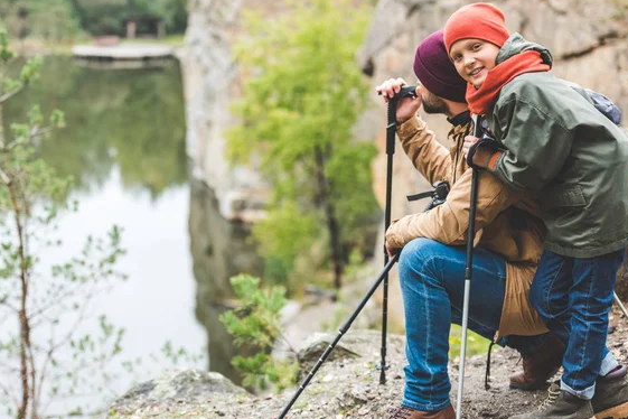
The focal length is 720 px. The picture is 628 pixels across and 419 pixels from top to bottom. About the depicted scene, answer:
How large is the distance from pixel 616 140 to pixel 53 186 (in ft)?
20.5

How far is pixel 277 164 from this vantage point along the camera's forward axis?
2075 cm

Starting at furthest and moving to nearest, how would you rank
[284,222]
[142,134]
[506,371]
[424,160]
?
[142,134]
[284,222]
[506,371]
[424,160]

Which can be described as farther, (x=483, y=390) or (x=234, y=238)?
(x=234, y=238)

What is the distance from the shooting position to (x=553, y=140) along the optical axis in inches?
99.0

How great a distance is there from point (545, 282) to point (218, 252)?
21398 millimetres

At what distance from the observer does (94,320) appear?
16.3m

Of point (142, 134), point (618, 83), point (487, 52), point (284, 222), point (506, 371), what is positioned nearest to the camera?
point (487, 52)

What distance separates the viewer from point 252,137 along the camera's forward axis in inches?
788

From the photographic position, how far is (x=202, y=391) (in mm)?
5007

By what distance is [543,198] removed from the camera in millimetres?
2729

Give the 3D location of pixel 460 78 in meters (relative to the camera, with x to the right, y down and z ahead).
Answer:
(0.62, -0.55, 3.05)

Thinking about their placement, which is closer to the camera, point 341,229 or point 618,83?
point 618,83

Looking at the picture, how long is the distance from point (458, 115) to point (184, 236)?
73.7 feet

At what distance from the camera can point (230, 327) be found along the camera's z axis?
5.18 meters

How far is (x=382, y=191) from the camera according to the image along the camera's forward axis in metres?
12.9

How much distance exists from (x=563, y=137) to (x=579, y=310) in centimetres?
69

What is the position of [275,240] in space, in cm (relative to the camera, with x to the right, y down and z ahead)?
(-103, 83, 1955)

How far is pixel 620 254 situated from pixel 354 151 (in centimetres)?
1573

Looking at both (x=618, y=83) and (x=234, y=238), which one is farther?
(x=234, y=238)

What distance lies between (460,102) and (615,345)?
1773 mm

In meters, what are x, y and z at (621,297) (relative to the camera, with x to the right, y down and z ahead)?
(1.91, 0.55, 4.48)

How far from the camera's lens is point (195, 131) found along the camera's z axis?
109 ft
